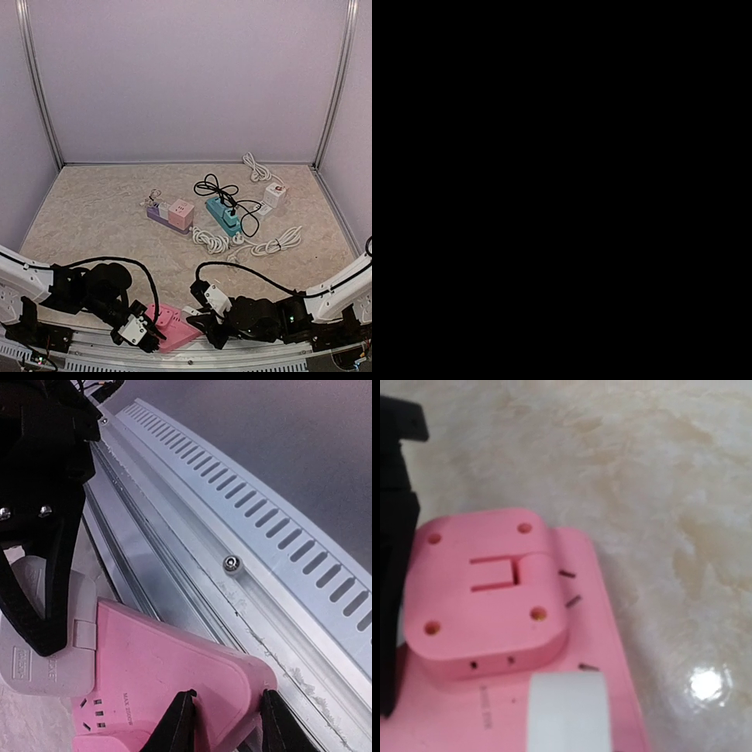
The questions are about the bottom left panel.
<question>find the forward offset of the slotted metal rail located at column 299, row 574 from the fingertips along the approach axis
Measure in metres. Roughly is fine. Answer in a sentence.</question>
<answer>Counting only the direction the gripper points, the slotted metal rail located at column 299, row 574 is ahead of the jaw tips by 0.07m.</answer>
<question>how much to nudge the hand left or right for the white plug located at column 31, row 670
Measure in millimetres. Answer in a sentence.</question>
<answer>The side offset from the fingertips to the white plug located at column 31, row 670 works out to 87mm to the left.</answer>
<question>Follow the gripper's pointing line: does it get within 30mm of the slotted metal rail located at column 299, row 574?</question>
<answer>no</answer>
